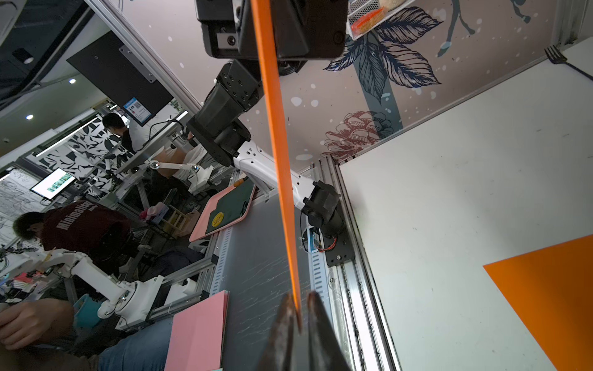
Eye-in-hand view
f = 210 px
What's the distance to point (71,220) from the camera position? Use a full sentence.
The camera sees point (71,220) at a depth of 72.2 inches.
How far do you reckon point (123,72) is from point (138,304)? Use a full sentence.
The distance of point (123,72) from point (138,304) is about 29.3 inches.
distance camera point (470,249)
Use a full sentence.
From the lens, point (470,249) is about 15.3 inches away.
